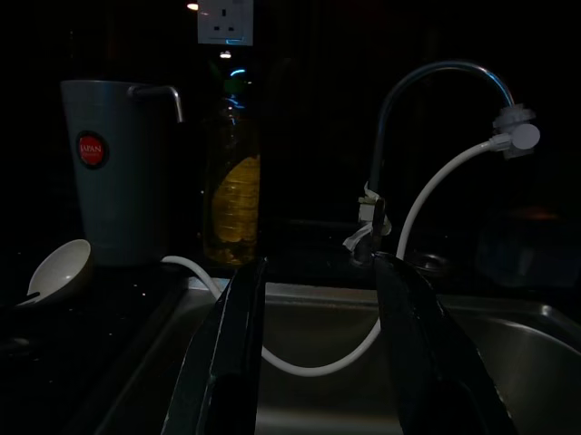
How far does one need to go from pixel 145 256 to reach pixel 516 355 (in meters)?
0.53

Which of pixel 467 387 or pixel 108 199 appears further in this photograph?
pixel 108 199

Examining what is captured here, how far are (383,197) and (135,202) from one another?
0.36m

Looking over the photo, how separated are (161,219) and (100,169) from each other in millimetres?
102

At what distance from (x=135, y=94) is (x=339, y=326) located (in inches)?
15.94

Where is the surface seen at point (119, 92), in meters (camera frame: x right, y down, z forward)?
(-0.204, -0.140, 0.437)

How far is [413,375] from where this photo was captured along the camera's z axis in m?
0.07

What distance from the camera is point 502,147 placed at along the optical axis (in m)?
0.41

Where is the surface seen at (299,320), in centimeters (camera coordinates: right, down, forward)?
(1.3, 15.6, 51.4)

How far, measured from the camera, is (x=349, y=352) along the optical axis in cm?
52.3

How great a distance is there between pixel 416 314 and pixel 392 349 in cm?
1.2

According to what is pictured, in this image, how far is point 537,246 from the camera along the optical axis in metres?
0.53

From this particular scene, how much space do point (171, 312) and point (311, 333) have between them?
7.72 inches

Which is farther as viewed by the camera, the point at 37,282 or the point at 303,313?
the point at 303,313

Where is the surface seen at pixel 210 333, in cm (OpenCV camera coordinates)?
(-1.6, 2.5, 7.3)

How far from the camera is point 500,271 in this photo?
557mm

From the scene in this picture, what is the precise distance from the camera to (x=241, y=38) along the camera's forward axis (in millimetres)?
537

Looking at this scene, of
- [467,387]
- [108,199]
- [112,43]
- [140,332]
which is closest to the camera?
[467,387]

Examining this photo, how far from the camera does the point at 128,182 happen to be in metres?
0.47

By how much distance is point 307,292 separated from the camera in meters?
0.52

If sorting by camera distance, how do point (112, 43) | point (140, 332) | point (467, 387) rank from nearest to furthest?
1. point (467, 387)
2. point (140, 332)
3. point (112, 43)

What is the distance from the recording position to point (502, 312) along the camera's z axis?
52.6cm

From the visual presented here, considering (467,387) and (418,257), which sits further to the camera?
(418,257)
